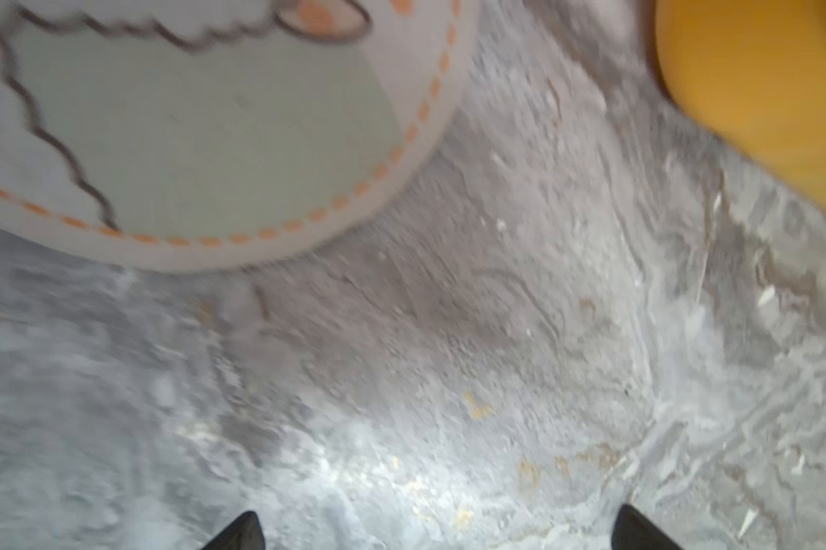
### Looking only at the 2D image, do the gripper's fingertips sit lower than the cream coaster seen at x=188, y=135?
yes

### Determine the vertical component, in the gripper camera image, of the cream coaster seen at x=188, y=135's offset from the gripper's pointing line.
up 86 millimetres

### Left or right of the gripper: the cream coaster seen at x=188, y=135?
left

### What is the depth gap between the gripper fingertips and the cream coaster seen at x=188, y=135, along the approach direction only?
45 millimetres

